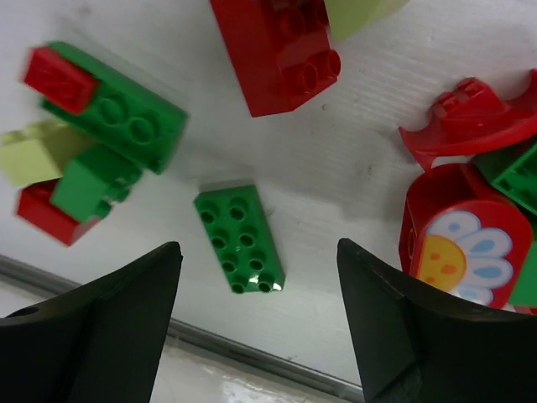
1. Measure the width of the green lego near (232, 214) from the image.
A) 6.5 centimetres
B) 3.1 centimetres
B
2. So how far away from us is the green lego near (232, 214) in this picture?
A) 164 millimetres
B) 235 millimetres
A
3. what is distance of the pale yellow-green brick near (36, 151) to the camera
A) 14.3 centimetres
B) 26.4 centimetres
A
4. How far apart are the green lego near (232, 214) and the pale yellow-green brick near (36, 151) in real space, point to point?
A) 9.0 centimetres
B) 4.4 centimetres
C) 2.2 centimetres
A
